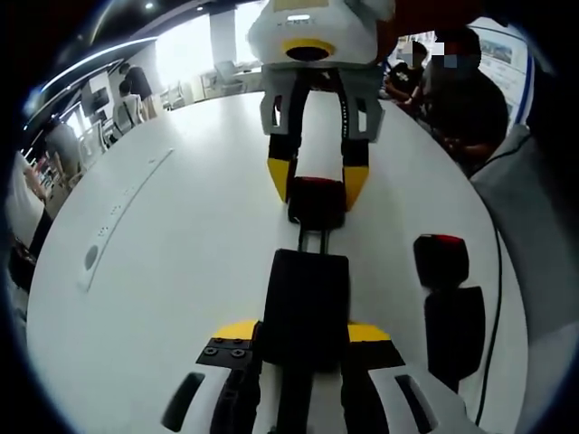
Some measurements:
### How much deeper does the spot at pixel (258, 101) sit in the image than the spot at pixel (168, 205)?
approx. 245 mm

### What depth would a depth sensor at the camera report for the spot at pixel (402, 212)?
approx. 186 mm

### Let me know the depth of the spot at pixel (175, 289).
approx. 134 mm

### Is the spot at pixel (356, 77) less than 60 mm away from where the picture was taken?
no

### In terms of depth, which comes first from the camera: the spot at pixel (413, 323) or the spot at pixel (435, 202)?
the spot at pixel (413, 323)

